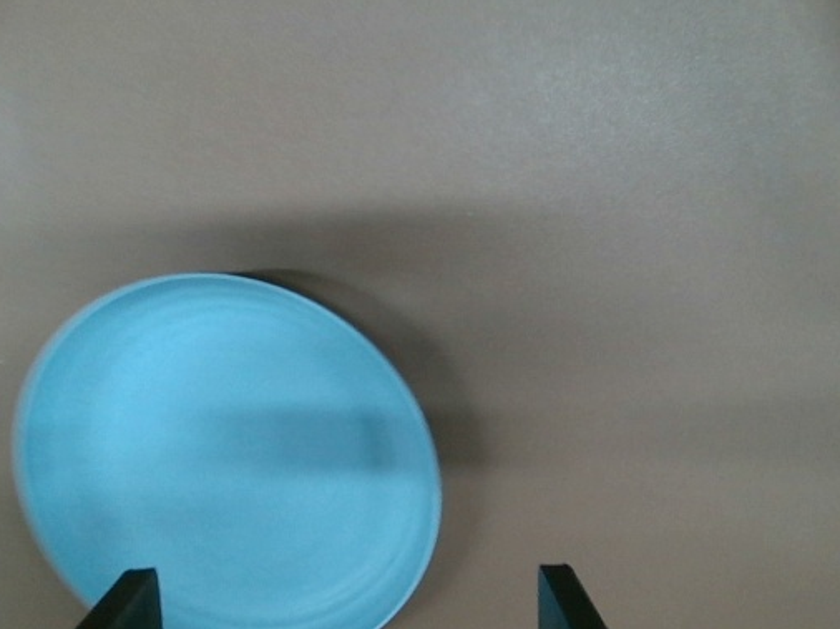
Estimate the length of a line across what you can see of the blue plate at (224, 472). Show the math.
Actual size ≈ 20.6 cm
Opposite edges: (40, 355), (415, 585)
Apparent size = √((415 − 40)² + (585 − 355)²) = 440 px
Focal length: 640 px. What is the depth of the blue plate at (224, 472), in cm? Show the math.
Depth = focal length × actual size ÷ apparent size = 640 × 20.6 ÷ 440 = 30.0 cm
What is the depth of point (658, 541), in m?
0.300
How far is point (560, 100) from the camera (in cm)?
25.7
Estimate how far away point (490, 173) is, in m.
0.267
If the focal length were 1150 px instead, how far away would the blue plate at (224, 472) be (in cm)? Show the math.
Depth = focal length × actual size ÷ apparent size = 1150 × 20.6 ÷ 440 = 53.8 cm
